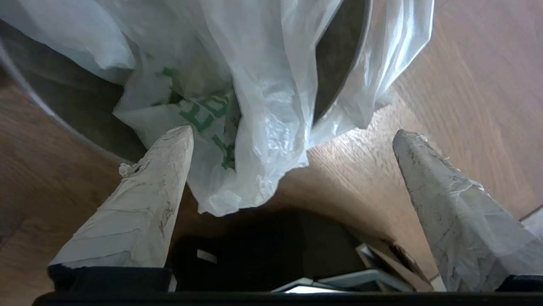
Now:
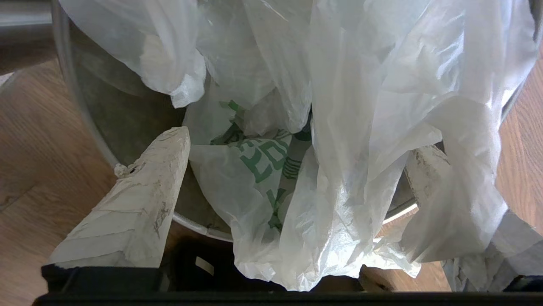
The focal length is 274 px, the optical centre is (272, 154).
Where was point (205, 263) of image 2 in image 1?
[208, 255]
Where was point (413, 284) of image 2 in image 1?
[411, 231]
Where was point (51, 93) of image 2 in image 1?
[16, 122]
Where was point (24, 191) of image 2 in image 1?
[15, 227]
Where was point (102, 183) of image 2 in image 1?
[89, 200]
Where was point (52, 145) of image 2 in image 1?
[31, 174]
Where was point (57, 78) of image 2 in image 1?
[18, 107]
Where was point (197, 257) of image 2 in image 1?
[198, 250]
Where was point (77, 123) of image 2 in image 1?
[50, 146]
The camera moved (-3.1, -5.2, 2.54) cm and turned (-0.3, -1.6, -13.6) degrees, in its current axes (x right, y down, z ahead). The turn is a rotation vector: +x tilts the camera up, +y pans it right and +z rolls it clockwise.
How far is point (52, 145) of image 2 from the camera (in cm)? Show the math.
In image 1: (31, 174)
Lens distortion: small
Corrected for the turn = (31, 174) rotated by (0.3, 1.6, 13.6) degrees = (46, 117)
Shift in y = 117 − 145 = -28 px
Pixels from centre = 117 − 154 = -37 px
Depth = (focal length × move down − pixels from centre × move ahead) ÷ shift = (274 × (-5.2) − (-37) × 2.54) ÷ (-28) = (-1424.8 − (-93.98)) ÷ (-28) = -1330.82 ÷ (-28) = 47.5 cm
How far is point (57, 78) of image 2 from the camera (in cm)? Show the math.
In image 1: (18, 107)
Lens distortion: small
Corrected for the turn = (18, 107) rotated by (0.3, 1.6, 13.6) degrees = (49, 50)
Shift in y = 50 − 78 = -28 px
Pixels from centre = 50 − 154 = -104 px
Depth = (focal length × move down − pixels from centre × move ahead) ÷ shift = (274 × (-5.2) − (-104) × 2.54) ÷ (-28) = (-1424.8 − (-264.16)) ÷ (-28) = -1160.64 ÷ (-28) = 41.5 cm
